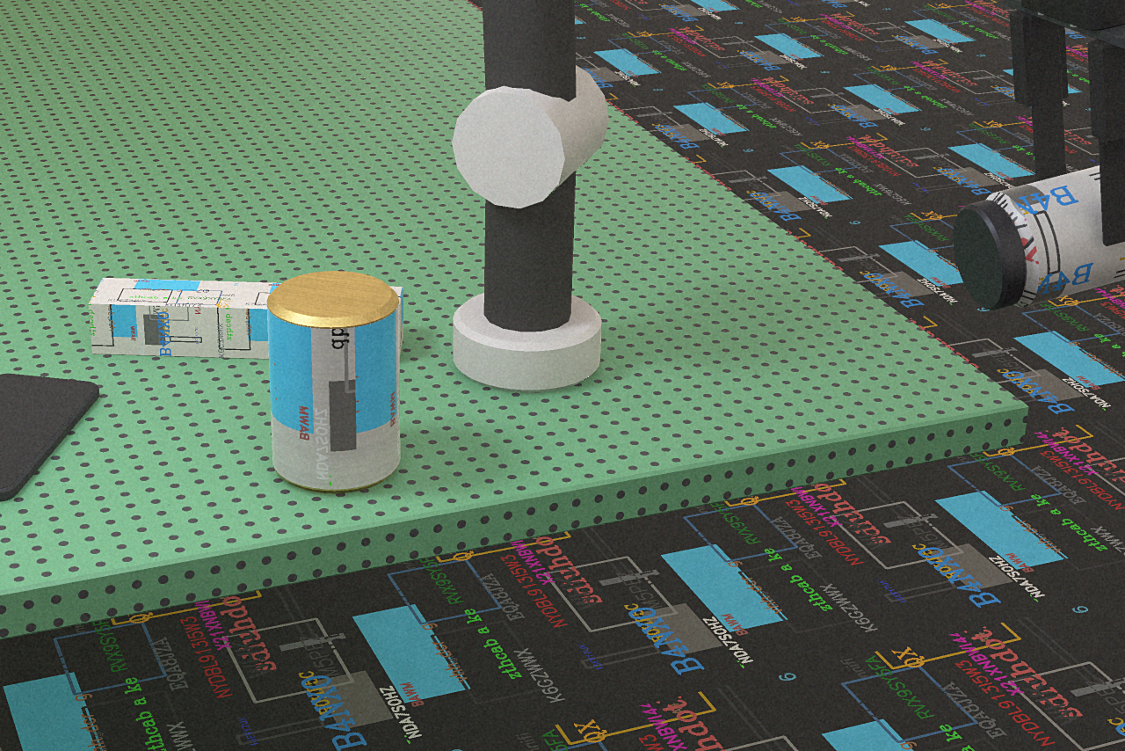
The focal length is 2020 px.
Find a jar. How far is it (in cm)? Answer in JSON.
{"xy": [1036, 243], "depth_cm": 110.6}
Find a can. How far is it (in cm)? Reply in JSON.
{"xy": [334, 381], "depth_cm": 111.8}
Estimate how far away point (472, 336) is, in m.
1.274
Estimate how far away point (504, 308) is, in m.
1.274
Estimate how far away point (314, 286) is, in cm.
114.4
